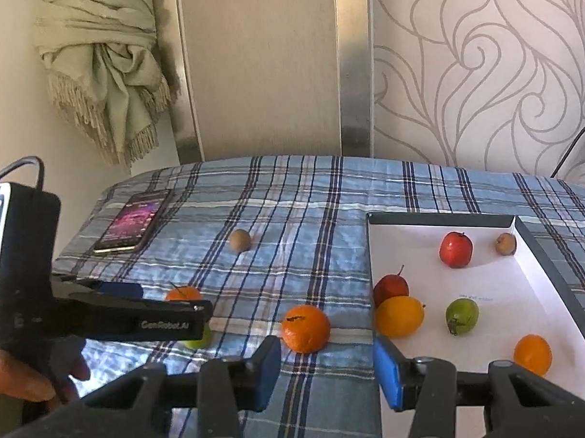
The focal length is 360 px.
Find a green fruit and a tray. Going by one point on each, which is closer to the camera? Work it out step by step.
Green fruit: at (463, 311), depth: about 26.4 cm
Tray: at (519, 292), depth: about 31.1 cm
Compare the depths: 26.4 < 31.1
Closer: green fruit
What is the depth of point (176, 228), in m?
0.442
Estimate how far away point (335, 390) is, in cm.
23.9
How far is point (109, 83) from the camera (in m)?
0.484
